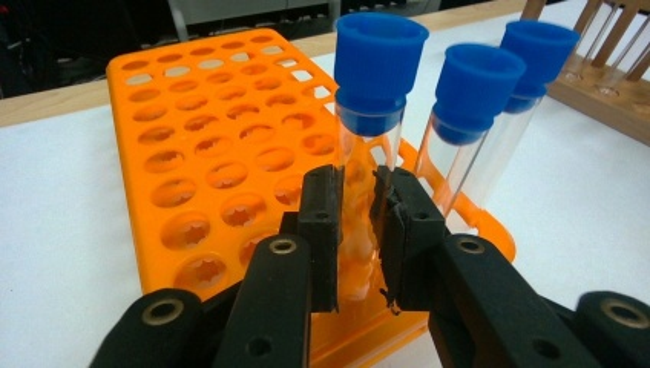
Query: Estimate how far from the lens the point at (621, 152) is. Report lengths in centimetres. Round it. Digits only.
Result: 23
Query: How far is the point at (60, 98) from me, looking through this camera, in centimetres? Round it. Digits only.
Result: 32
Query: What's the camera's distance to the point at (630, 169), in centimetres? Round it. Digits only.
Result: 22
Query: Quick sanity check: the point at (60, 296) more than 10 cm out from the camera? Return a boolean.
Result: True
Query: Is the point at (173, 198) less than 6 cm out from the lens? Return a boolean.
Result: False
